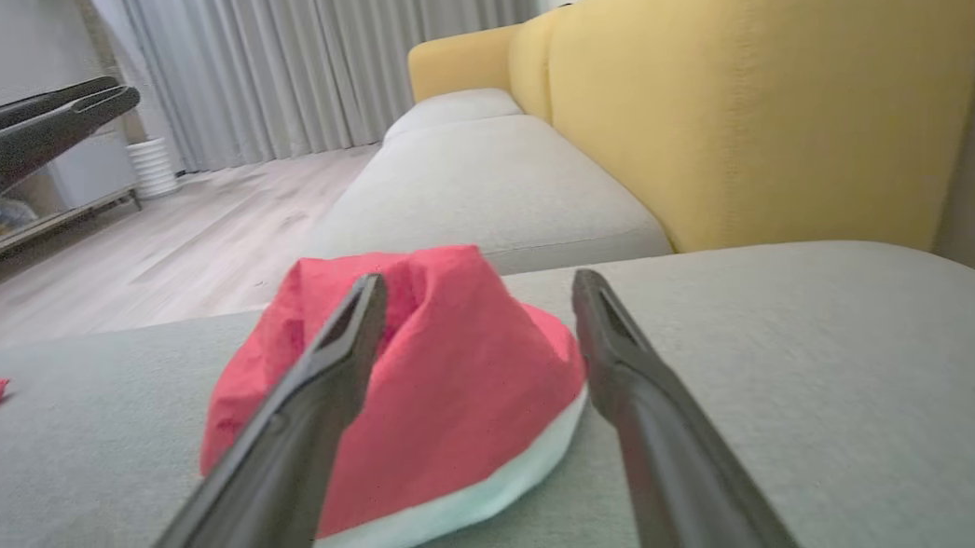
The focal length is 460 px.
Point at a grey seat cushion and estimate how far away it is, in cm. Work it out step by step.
Pixel: (482, 183)
Edges: (323, 218), (615, 181)
Size in the image = sqrt((615 - 323)**2 + (218 - 181)**2) = 294 px
Physical size ~ 50.5 cm
Depth = focal length * physical size / size in the image = 460 * 50.5 / 294 = 79.0 cm
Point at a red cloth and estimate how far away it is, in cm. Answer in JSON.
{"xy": [477, 372], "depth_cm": 19.6}
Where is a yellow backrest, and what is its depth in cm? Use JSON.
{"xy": [763, 69], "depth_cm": 48.2}
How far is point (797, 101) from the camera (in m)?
0.486
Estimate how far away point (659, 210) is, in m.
0.677
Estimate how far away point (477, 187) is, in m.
0.761
